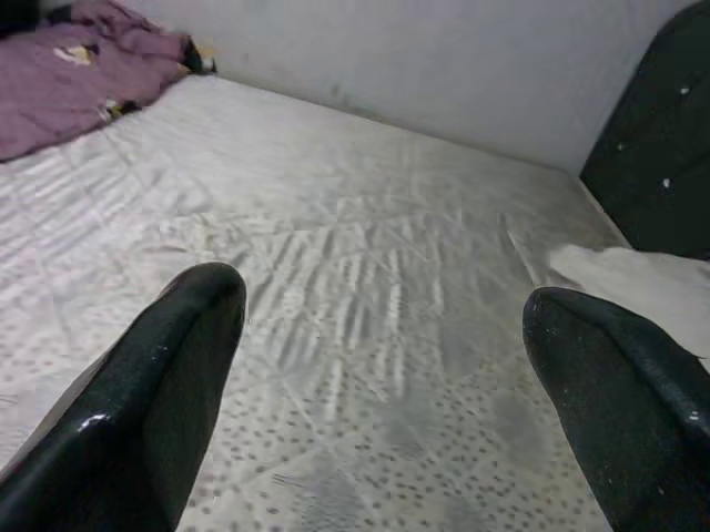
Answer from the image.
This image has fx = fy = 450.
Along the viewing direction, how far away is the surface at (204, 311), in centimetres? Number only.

7.8

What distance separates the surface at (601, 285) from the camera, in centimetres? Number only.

67.9

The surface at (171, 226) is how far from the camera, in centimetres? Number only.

73.1

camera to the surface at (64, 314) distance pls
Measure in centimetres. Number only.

53.9

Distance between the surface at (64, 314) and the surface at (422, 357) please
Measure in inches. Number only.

17.8

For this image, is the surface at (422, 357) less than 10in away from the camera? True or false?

false

